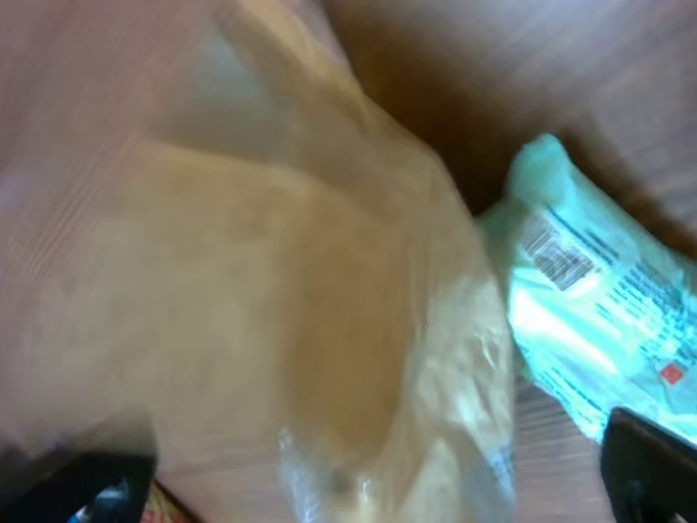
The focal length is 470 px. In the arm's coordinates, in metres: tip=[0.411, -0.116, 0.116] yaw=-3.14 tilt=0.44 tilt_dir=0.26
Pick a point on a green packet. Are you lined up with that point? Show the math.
Green packet: pixel (643, 339)
Spot straight below the gripper: (487, 235)
Offset right in the image ~ 0.057 m
Offset up in the image ~ -0.021 m
Image right, in the arm's axes = (cos(yaw), sin(yaw)) = (cos(-3.14), sin(-3.14)) = (-1.000, -0.002)
Image up, in the arm's axes = (-sin(yaw), cos(yaw)) = (0.002, -1.000)
Move = offset right * image right + offset up * image up = 0.057 * (-1.000, -0.002) + (-0.021) * (0.002, -1.000) = (-0.057, 0.021) m
Goal = tip + move = (0.411, -0.116) + (-0.057, 0.021) = (0.354, -0.095) m
Distance to move = sqrt((-0.057)**2 + 0.021**2) = 0.061 m
Lined up (within 0.02 m)? 0.061 >= 0.02, so no
